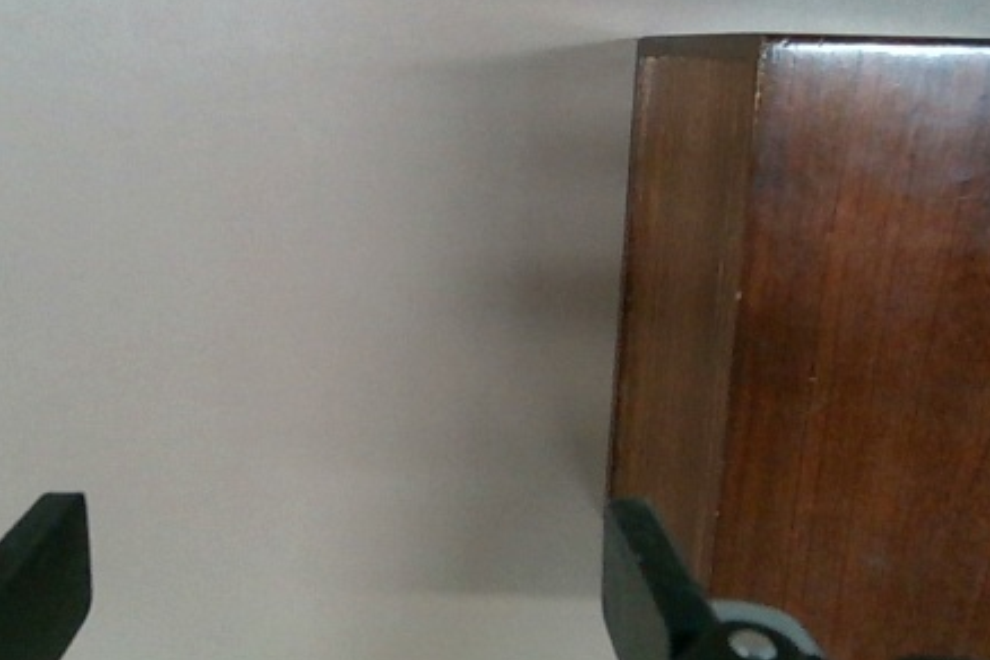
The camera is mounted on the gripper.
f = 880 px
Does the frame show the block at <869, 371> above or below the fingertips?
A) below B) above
B
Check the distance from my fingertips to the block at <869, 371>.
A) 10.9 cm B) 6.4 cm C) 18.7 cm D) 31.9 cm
D
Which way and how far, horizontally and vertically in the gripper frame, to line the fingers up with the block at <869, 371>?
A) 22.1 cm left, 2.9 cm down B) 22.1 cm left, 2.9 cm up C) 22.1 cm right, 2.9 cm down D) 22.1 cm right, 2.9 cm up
C
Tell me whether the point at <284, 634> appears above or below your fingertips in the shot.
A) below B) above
A
